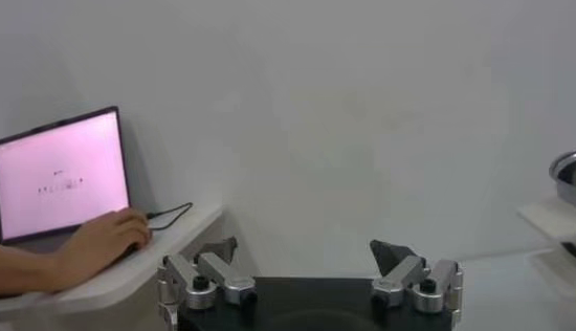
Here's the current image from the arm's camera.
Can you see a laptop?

Yes

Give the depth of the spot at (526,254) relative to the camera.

60.6 cm

